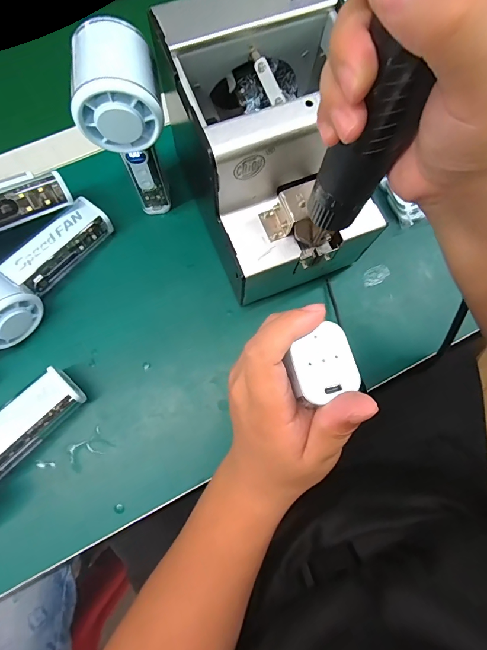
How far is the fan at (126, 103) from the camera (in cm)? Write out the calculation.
Opposite edges: (131, 24), (145, 213)
Actual size ~ 15.6 cm
Size in the image = sqrt((145 - 131)**2 + (213 - 24)**2) = 190 px
Focal length ~ 350 px
Depth = focal length * actual size / size in the image = 350 * 15.6 / 190 = 28.7 cm
